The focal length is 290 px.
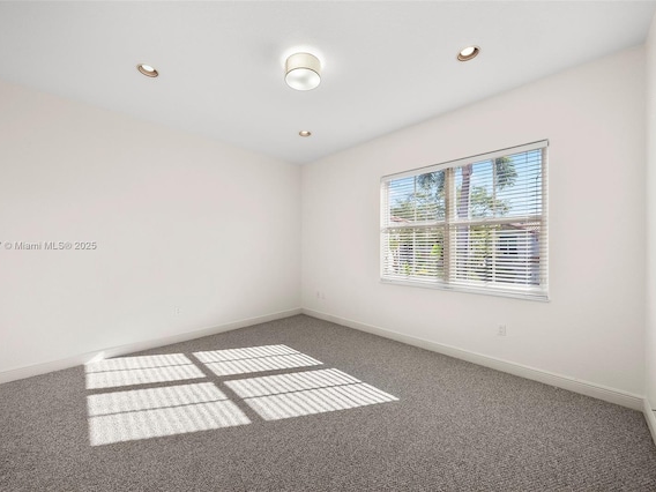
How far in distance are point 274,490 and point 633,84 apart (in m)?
3.80

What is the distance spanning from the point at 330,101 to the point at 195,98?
4.65 ft

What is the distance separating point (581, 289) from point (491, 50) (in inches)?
83.9

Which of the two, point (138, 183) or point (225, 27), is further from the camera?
point (138, 183)

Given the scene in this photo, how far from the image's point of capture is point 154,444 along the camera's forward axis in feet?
6.11

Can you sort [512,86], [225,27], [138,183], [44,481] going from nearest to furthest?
[44,481], [225,27], [512,86], [138,183]

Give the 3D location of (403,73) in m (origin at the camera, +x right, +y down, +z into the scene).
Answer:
(0.67, -1.54, 2.63)

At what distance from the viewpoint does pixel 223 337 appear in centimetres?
407

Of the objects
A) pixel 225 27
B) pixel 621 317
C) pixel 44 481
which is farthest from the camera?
pixel 621 317

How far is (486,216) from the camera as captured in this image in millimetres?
3226

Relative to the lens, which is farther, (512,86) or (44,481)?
(512,86)

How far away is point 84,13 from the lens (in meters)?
1.87

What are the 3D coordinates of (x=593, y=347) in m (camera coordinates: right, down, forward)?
(2.23, 0.85, 2.54)

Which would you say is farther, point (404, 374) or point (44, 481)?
point (404, 374)

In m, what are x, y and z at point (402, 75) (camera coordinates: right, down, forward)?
(0.67, -1.54, 2.66)

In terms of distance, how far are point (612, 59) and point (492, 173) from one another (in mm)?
1175

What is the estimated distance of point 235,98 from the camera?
3.01 metres

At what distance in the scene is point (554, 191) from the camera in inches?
107

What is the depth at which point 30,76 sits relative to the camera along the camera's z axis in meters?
2.57

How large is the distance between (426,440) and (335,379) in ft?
3.47

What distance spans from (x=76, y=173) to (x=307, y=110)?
8.57ft

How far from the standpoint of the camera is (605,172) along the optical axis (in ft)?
8.14

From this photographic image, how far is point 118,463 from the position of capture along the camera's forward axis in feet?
5.55
